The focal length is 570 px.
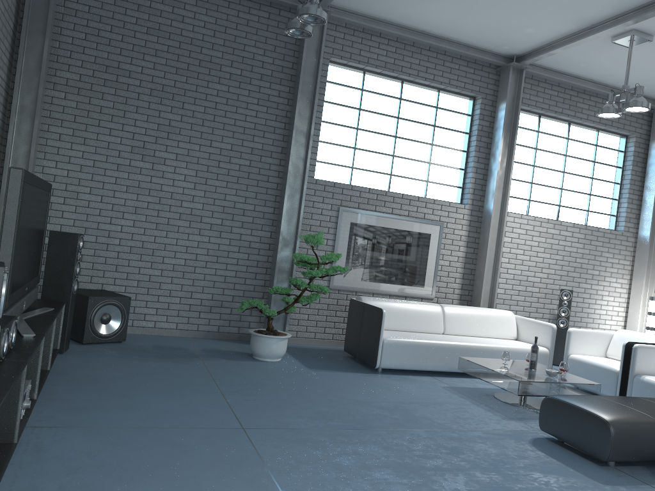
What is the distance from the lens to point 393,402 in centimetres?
470

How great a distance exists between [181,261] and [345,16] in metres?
3.43

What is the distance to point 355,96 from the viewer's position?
7.19 metres

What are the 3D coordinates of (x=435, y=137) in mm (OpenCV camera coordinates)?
(1448, -1448, 7621)

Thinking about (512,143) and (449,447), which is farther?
(512,143)

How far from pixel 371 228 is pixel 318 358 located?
187 cm

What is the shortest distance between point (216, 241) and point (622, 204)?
621cm

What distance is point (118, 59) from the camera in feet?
19.8

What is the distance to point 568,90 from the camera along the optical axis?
8118 millimetres

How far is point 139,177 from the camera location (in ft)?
20.2

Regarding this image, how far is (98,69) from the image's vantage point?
5.96 meters

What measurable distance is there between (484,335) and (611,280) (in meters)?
3.02

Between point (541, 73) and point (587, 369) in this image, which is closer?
point (587, 369)

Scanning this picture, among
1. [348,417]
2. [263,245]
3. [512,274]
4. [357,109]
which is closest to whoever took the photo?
[348,417]

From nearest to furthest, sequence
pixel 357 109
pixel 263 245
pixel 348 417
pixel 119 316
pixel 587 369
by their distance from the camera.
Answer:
pixel 348 417 → pixel 119 316 → pixel 587 369 → pixel 263 245 → pixel 357 109

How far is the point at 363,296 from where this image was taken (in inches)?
254

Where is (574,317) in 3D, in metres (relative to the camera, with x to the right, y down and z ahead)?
(3.62, 1.06, 8.33)

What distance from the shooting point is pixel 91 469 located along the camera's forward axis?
2730mm

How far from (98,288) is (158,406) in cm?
268

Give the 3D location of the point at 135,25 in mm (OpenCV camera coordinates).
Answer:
(-2051, -2352, 6073)

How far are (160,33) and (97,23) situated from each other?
64 centimetres

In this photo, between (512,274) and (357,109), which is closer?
(357,109)

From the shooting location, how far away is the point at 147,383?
4.31 metres
